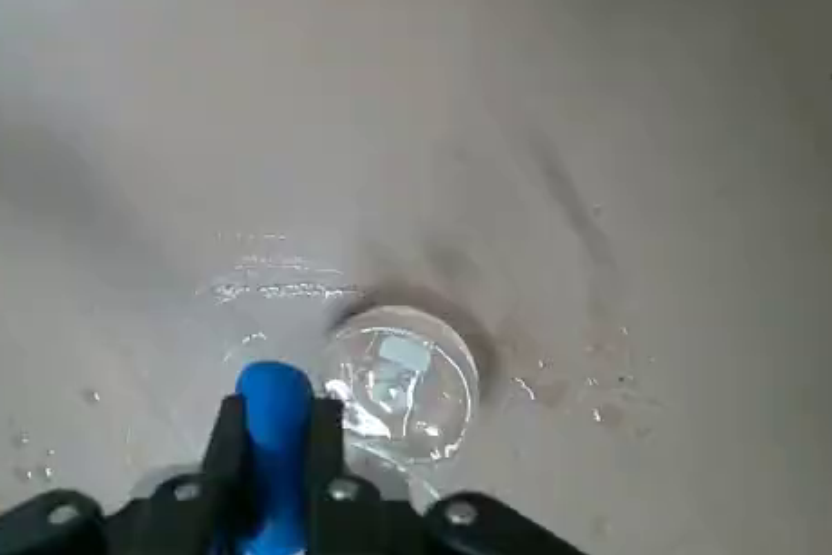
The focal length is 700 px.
Distance from the fingertips to the blue-bulbed pipette seen at (272, 445): 2.1 cm.
